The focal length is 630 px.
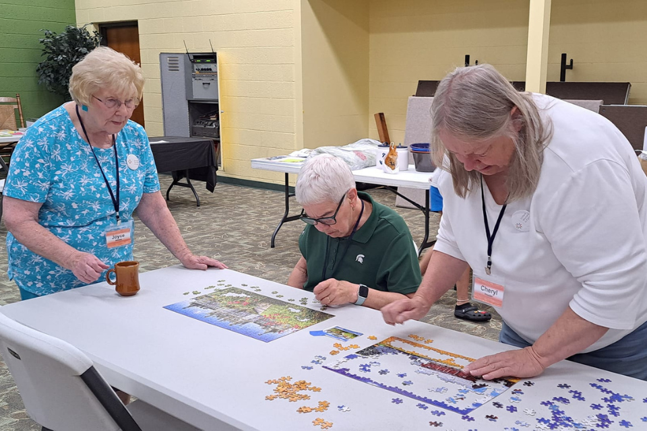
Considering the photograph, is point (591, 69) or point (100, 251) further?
point (591, 69)

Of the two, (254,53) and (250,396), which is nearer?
(250,396)

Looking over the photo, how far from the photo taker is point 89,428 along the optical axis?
1.41 metres

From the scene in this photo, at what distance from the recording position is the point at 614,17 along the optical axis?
6.58 metres

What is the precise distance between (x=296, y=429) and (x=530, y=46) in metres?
5.71

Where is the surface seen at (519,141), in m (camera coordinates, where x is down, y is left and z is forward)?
(-0.16, -0.42, 1.35)

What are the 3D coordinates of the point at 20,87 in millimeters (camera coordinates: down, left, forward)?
(-1957, 4618, 9555)

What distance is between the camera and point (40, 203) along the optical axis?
6.68 feet

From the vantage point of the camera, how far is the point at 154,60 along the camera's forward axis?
9.18m

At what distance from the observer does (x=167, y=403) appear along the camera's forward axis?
4.57 ft

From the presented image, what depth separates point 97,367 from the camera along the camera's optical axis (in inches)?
61.6

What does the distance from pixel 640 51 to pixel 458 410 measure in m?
6.38

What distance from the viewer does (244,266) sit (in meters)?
4.86

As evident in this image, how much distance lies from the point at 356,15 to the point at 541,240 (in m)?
7.54

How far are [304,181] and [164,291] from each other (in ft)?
1.98

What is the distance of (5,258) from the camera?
5.17m

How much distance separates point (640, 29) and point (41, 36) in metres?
8.35

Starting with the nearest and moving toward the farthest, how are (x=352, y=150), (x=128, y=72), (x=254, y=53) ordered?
(x=128, y=72) → (x=352, y=150) → (x=254, y=53)

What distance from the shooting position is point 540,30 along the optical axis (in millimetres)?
6043

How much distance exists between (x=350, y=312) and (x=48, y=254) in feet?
3.22

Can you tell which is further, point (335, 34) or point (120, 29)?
point (120, 29)

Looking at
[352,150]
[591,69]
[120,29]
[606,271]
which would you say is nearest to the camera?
[606,271]

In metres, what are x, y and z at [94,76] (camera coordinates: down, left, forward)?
(-0.45, 0.74, 2.03)
